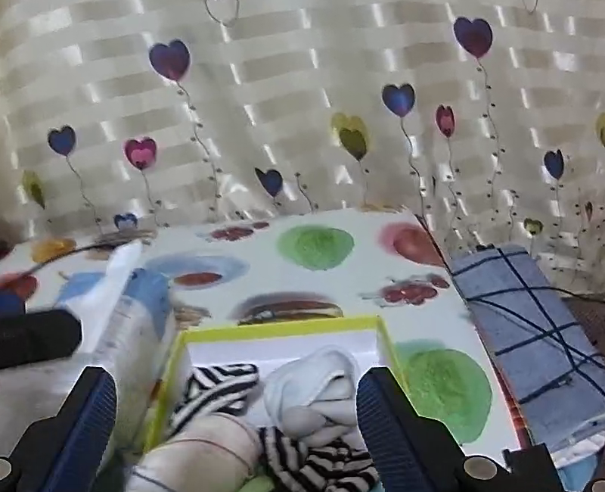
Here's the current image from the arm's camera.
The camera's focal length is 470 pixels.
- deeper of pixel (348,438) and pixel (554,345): Pixel (554,345).
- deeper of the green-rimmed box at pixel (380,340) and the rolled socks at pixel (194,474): The green-rimmed box.
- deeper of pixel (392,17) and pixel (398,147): Pixel (398,147).
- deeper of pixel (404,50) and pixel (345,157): Pixel (345,157).
